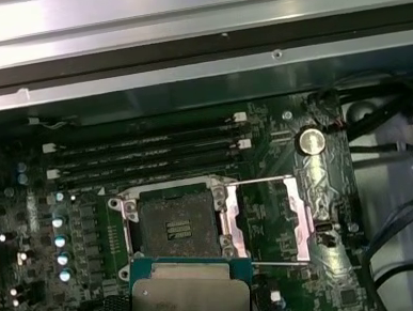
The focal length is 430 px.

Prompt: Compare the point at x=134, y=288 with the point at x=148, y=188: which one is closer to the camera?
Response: the point at x=134, y=288

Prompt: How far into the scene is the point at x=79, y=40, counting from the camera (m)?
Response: about 0.350 meters

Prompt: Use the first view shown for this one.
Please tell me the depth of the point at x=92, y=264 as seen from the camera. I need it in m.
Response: about 0.317 meters

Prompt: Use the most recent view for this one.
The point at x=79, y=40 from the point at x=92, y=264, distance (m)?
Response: about 0.185 meters

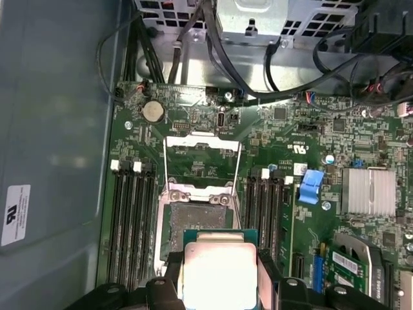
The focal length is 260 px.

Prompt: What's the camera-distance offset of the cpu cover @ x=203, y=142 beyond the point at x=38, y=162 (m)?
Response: about 0.100 meters

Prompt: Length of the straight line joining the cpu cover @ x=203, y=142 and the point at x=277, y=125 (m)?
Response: about 0.074 meters

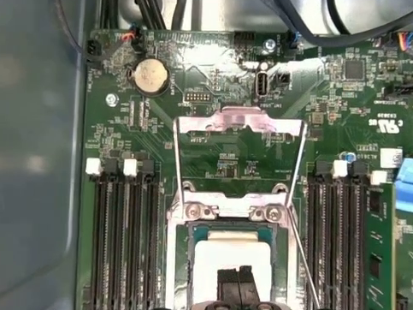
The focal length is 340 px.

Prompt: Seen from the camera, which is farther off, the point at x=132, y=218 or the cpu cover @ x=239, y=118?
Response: the point at x=132, y=218

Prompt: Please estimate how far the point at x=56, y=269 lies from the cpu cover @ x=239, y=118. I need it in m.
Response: about 0.125 meters

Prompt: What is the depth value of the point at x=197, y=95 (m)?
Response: about 0.203 meters

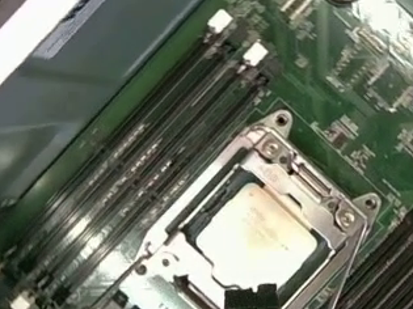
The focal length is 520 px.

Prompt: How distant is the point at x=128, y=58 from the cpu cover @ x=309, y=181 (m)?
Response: about 0.095 meters

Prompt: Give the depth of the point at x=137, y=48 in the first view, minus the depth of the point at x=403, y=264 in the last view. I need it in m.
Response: -0.050 meters

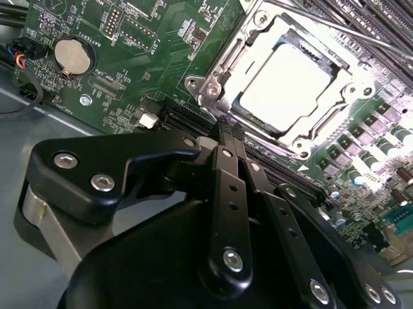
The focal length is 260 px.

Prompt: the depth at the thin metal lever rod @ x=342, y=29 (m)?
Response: about 0.138 meters

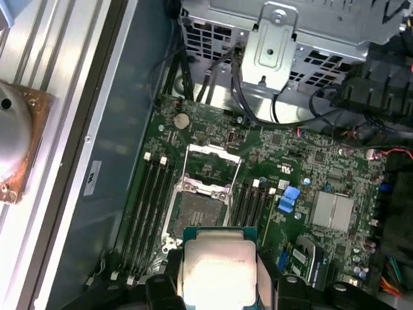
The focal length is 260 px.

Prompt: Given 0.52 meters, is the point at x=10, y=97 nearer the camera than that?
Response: yep

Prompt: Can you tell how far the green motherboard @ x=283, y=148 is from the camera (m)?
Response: about 0.326 meters

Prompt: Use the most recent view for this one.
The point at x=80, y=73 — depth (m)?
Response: about 0.356 meters

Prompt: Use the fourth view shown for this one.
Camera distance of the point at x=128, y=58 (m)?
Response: about 0.209 meters

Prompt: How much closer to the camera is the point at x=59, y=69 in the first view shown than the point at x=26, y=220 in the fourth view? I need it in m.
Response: 0.061 meters

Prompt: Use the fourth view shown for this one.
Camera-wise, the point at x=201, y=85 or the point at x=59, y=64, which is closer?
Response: the point at x=59, y=64

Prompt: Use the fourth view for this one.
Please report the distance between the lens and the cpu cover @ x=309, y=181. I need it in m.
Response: about 0.232 meters

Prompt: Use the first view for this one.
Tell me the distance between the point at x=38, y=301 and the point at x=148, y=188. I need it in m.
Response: about 0.122 meters

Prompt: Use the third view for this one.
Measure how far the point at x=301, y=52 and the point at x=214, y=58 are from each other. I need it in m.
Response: about 0.053 meters

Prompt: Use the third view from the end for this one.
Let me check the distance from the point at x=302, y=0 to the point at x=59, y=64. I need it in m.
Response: about 0.128 meters

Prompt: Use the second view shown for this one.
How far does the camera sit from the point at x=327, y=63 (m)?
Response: about 0.268 meters

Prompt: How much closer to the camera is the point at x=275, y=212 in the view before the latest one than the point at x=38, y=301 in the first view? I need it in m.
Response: 0.228 meters

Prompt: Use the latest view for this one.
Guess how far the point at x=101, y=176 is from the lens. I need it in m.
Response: about 0.233 meters

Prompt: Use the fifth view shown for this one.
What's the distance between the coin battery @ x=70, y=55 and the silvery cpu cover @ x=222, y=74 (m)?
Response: about 0.087 meters

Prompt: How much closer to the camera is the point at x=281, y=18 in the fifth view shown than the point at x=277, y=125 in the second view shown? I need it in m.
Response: 0.116 meters

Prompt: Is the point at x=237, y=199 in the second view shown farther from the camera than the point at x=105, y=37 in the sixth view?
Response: yep

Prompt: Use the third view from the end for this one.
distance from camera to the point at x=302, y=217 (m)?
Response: about 0.233 meters

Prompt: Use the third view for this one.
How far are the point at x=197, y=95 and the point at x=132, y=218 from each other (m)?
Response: about 0.081 meters

